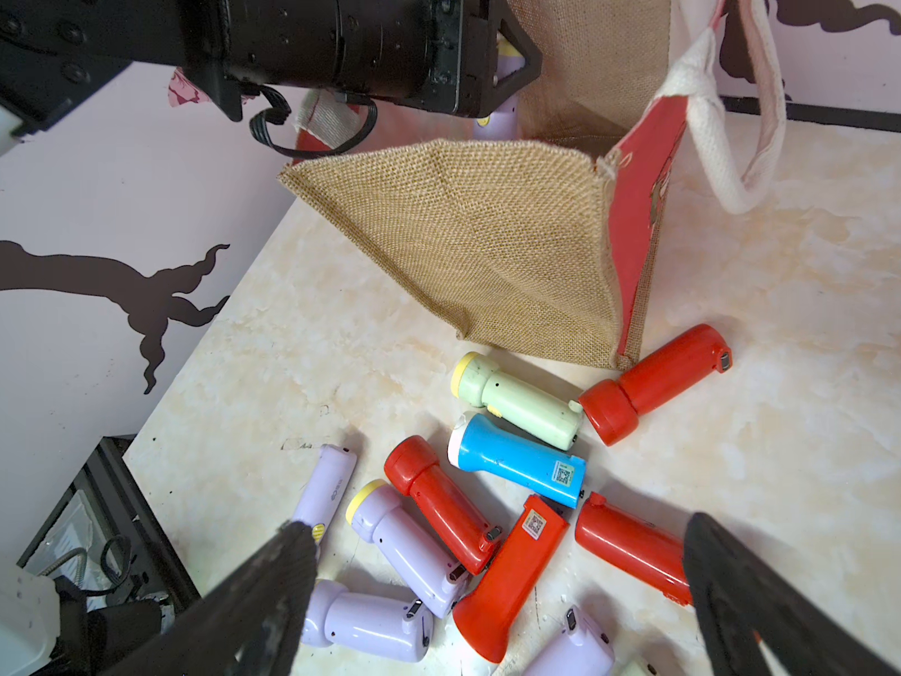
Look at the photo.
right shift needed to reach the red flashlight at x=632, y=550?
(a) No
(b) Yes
(b) Yes
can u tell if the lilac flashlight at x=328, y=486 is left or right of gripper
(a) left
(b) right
(a) left
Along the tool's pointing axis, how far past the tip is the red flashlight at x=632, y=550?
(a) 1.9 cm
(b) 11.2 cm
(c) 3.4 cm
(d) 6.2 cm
(b) 11.2 cm
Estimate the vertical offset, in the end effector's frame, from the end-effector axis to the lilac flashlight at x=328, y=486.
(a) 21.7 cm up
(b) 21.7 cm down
(b) 21.7 cm down
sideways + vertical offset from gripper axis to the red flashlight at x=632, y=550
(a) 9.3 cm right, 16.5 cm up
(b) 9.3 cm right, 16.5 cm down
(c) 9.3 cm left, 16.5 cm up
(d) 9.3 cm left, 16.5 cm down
(b) 9.3 cm right, 16.5 cm down
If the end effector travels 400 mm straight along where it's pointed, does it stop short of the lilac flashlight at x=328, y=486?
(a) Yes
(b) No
(b) No
